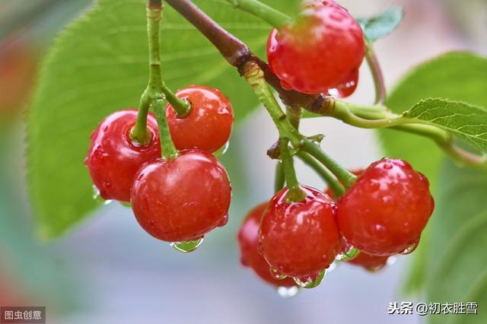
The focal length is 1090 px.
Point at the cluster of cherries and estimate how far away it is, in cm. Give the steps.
Pixel: (338, 225)
Edges: (242, 257), (431, 196)
Size in the image = sqrt((431 - 242)^2 + (257 - 196)^2) = 199 px
Actual size ≈ 3.2 cm
Depth = focal length * actual size / size in the image = 1090 * 3.2 / 199 = 17.5 cm
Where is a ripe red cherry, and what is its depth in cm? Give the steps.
Pixel: (181, 196)
Edges: (134, 213), (228, 180)
Size in the image = sqrt((228 - 134)^2 + (213 - 180)^2) = 100 px
Actual size ≈ 1.6 cm
Depth = focal length * actual size / size in the image = 1090 * 1.6 / 100 = 17.4 cm
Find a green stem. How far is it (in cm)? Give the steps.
Pixel: (270, 103)
Edges: (246, 63), (297, 146)
Size in the image = sqrt((297 - 246)^2 + (146 - 63)^2) = 97 px
Actual size ≈ 1.6 cm
Depth = focal length * actual size / size in the image = 1090 * 1.6 / 97 = 18.0 cm
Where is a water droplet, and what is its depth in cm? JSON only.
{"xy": [310, 280], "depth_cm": 18.1}
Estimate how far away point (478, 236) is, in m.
0.26
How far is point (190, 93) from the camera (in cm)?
18.1
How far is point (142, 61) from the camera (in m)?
0.24
